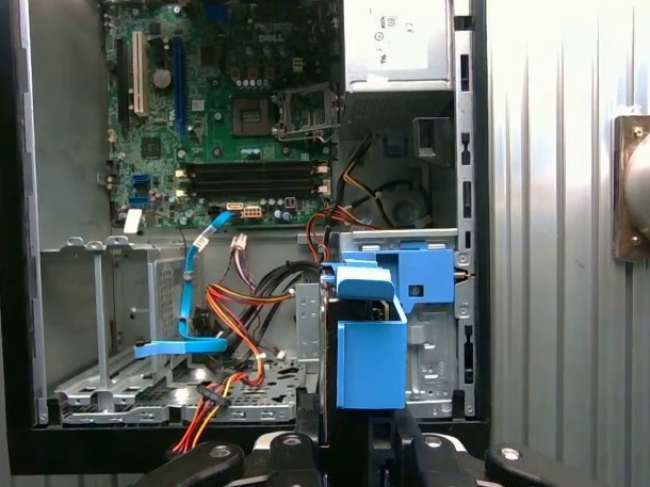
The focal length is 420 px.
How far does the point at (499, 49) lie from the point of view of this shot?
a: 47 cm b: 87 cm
a

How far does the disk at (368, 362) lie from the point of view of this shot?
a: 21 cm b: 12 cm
b

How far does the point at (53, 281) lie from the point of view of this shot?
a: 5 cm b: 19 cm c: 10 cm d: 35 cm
d

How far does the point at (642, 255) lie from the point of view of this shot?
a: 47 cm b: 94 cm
a

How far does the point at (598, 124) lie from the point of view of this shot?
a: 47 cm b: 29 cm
a

